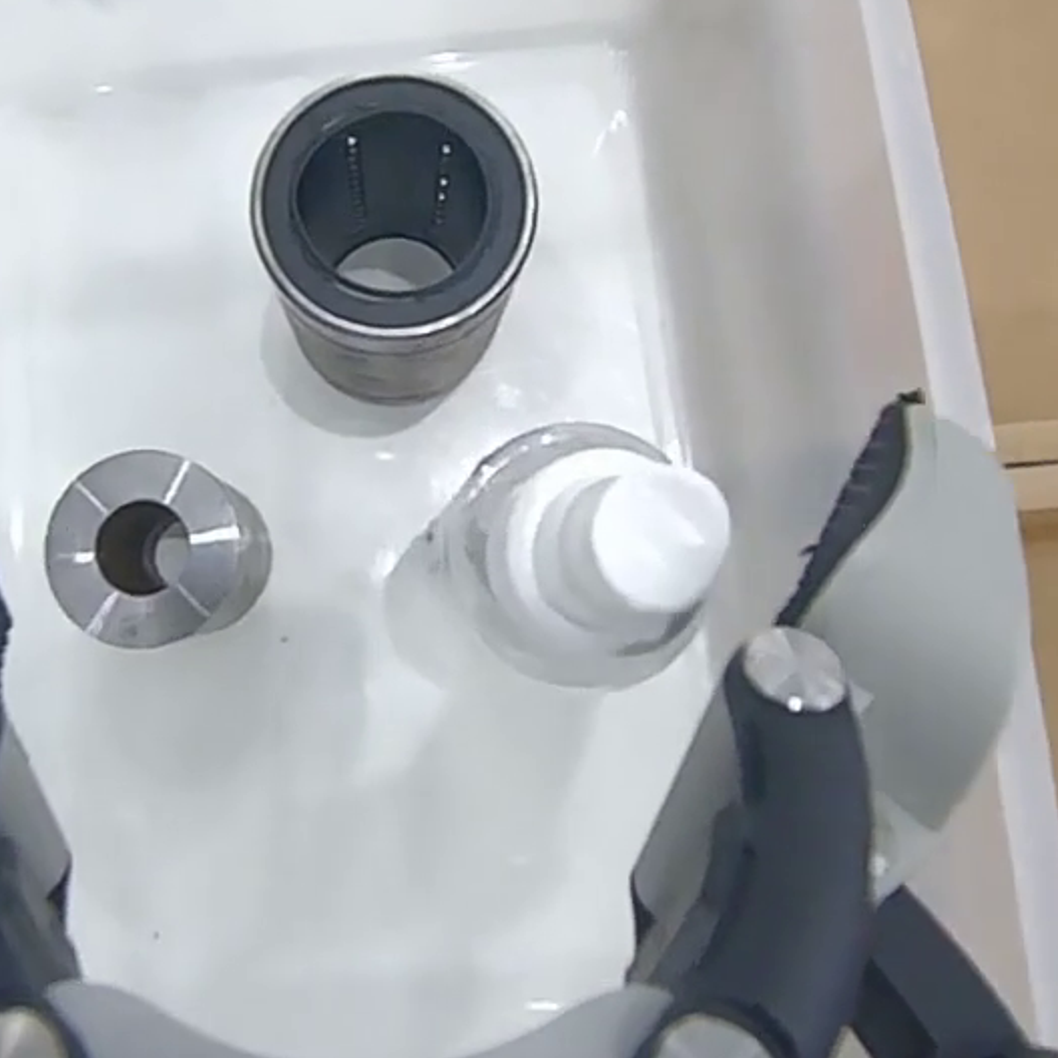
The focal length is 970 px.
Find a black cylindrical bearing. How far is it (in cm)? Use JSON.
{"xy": [396, 199], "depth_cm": 21.5}
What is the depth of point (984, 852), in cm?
13.6
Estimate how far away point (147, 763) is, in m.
0.224
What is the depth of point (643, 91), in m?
0.244
